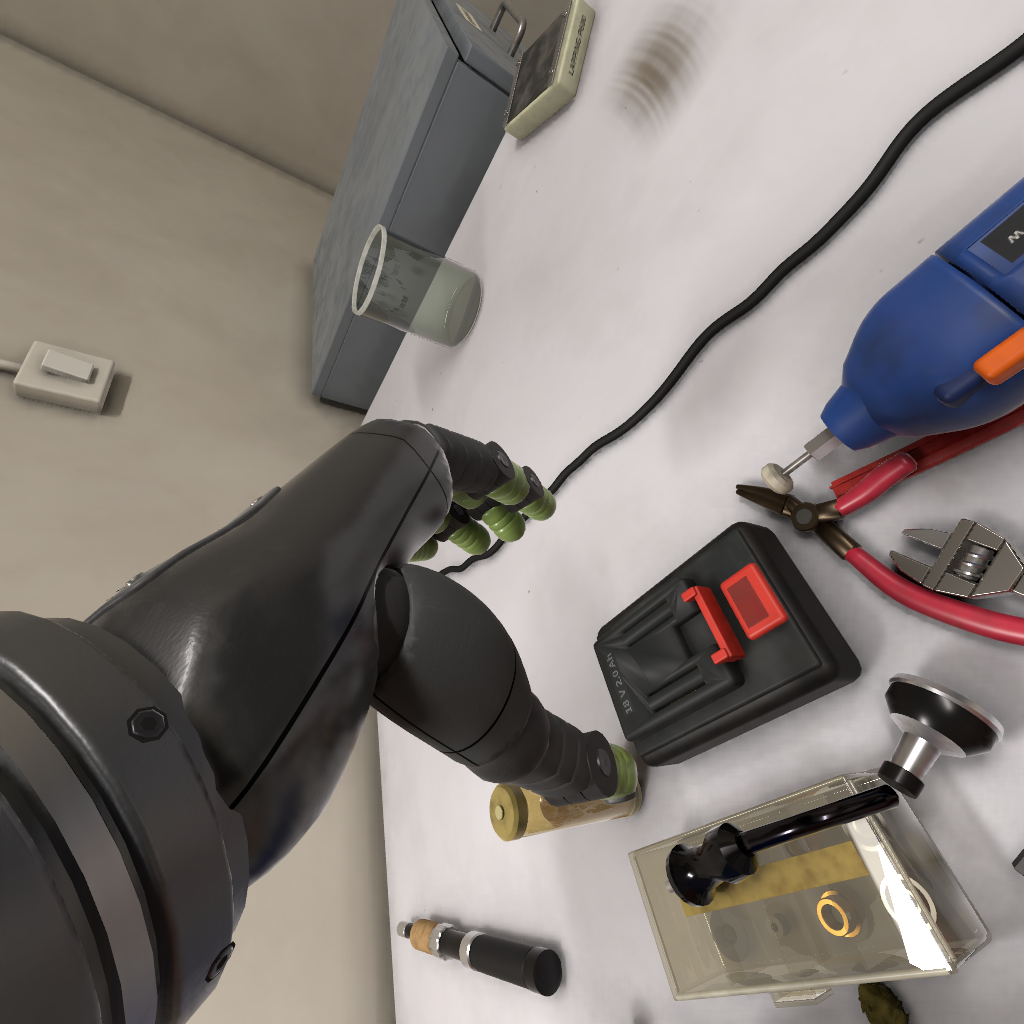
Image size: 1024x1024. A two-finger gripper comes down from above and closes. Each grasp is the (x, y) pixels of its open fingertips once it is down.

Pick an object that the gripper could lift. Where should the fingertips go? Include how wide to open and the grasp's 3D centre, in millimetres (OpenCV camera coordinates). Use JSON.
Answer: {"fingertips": [[478, 908], [483, 984]], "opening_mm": 41, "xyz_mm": [-21, 292, 352]}

